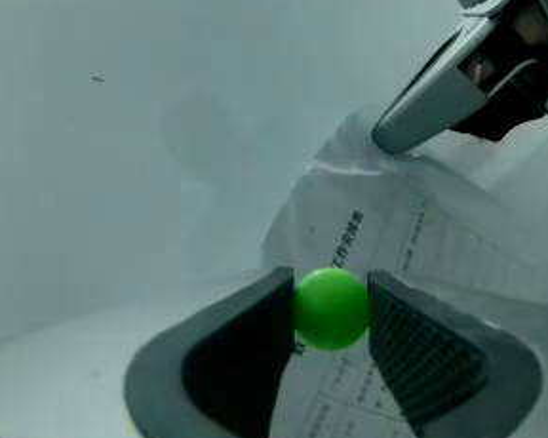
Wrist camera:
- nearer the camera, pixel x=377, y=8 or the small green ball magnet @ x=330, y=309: the small green ball magnet @ x=330, y=309
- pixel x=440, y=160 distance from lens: 20 centimeters
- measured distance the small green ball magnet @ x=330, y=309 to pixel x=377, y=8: 31 centimeters
